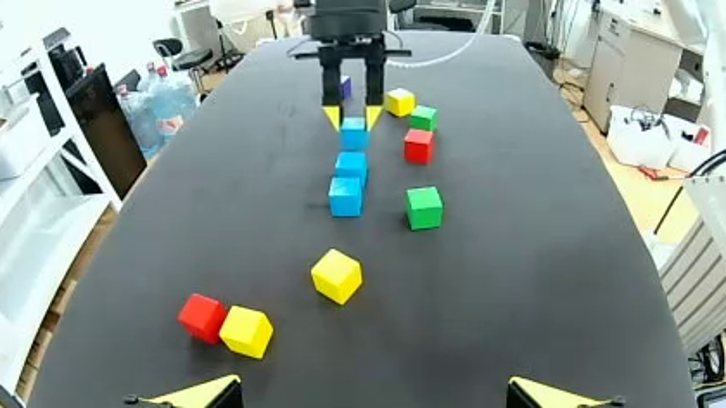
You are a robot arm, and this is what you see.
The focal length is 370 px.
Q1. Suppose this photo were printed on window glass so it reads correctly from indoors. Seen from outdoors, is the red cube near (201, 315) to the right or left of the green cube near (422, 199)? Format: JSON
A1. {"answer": "right"}

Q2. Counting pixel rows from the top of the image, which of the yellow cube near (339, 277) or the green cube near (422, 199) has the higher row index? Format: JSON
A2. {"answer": "the yellow cube"}

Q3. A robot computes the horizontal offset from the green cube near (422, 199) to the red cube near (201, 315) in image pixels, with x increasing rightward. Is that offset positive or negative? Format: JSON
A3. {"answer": "negative"}

